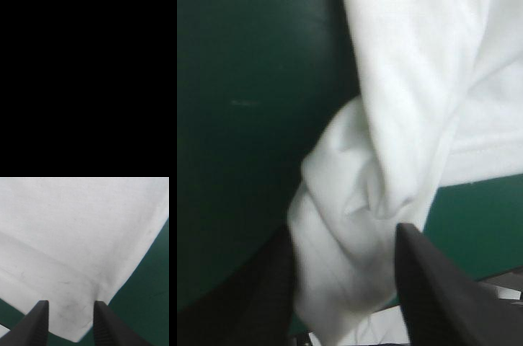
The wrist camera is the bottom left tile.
**Question:** depth of the T-shirt seen at (61, 236)
Answer in centimetres. Answer in JSON.
**Answer:** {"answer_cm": 14.7}

**Question:** vertical gripper-frame offset to the T-shirt seen at (61, 236) in centimetres? Answer in JSON. Use signs: + is down.
**Answer:** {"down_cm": -4.0}

